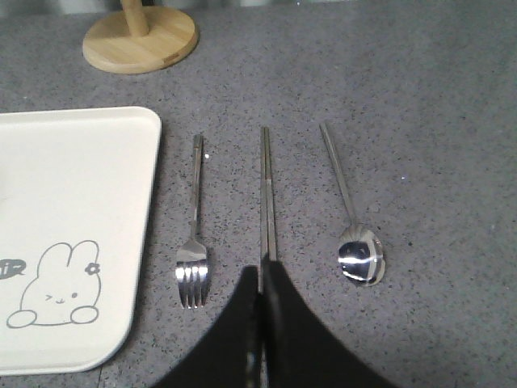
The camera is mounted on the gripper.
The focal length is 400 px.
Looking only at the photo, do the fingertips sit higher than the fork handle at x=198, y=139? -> No.
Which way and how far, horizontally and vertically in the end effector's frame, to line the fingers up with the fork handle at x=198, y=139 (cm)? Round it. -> Go 6cm left and 3cm down.
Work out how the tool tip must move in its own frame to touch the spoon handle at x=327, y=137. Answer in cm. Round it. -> It's 7cm right, 3cm down and 30cm forward.
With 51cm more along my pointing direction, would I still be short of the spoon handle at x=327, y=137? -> no
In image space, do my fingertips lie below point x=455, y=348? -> No.
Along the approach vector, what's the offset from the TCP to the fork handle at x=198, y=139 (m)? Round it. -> Estimated 0.30m.
